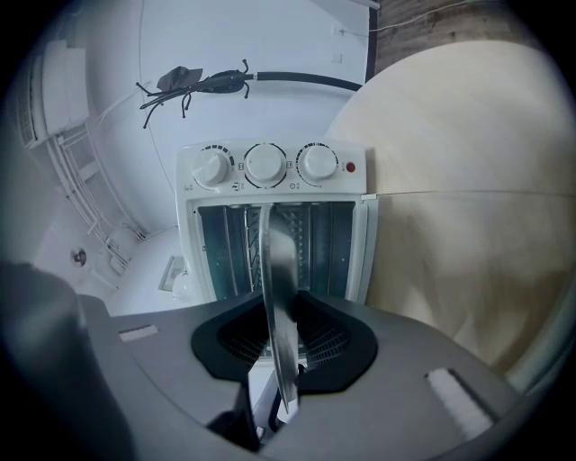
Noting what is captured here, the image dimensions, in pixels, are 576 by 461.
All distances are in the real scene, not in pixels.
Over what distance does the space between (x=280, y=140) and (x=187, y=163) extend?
11.3 cm

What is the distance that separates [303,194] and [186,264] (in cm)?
17.7

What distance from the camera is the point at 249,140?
0.137m

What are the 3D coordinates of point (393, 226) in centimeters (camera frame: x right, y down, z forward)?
(12.6, -0.1, 14.2)

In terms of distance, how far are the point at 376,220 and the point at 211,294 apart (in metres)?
0.242

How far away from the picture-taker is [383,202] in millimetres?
157

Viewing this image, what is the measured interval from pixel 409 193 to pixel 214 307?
0.648ft

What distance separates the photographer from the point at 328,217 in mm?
229

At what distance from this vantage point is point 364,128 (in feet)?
0.563

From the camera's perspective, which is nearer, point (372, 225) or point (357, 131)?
point (372, 225)

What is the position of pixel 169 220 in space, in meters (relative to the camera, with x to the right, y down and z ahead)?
(-1.640, -0.093, 1.516)

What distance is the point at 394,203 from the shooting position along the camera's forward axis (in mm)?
139

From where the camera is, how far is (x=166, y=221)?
1.516 meters

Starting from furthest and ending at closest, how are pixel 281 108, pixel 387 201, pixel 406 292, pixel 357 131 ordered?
1. pixel 281 108
2. pixel 357 131
3. pixel 387 201
4. pixel 406 292

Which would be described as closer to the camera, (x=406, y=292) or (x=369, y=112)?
(x=406, y=292)

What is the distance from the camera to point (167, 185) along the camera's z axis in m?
1.209

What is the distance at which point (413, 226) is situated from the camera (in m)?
0.114
